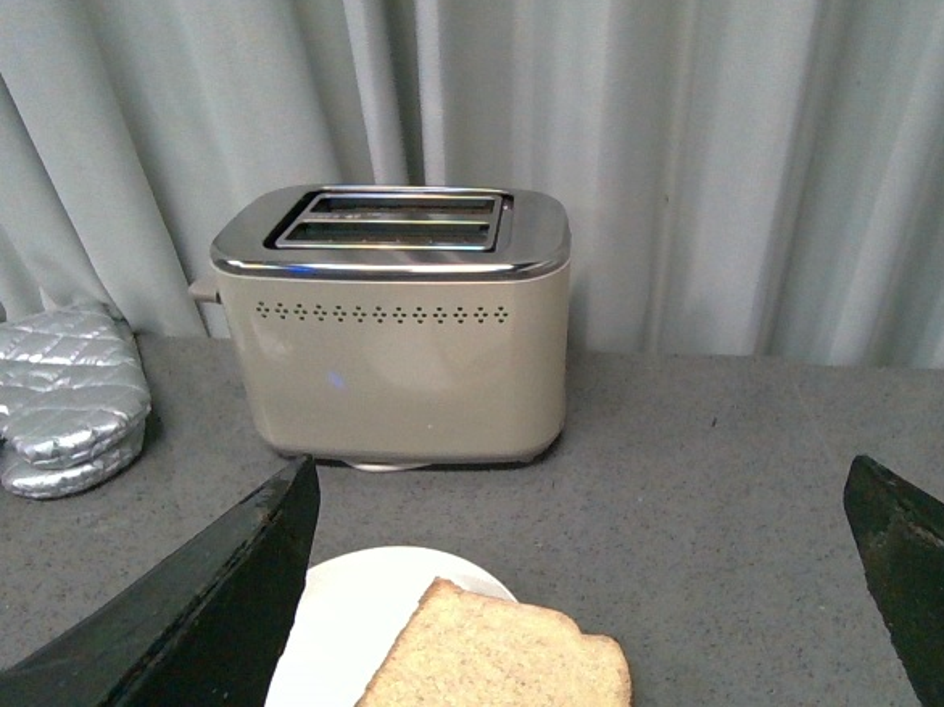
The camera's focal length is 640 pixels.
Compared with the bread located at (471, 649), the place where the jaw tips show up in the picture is higher.
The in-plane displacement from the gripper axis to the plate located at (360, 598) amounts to 11 cm left and 28 cm down.
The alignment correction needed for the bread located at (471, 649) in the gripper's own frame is 3 cm left and 26 cm down.
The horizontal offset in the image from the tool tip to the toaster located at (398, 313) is 9 cm left.
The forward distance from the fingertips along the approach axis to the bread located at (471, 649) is 14 cm.
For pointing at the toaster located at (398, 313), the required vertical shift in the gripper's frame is down.
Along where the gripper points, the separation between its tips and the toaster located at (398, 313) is 29 cm.
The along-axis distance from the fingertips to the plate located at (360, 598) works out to 19 cm.
